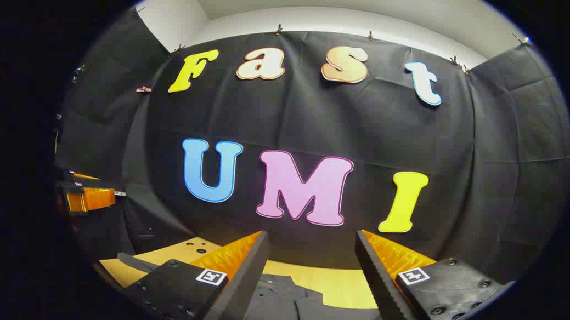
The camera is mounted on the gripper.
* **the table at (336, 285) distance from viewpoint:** 0.549 meters
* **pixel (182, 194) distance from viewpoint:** 0.739 meters
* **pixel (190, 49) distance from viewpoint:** 0.775 meters
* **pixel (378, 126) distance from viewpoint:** 0.611 meters
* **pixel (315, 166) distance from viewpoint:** 0.655 meters
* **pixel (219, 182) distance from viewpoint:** 0.730 meters
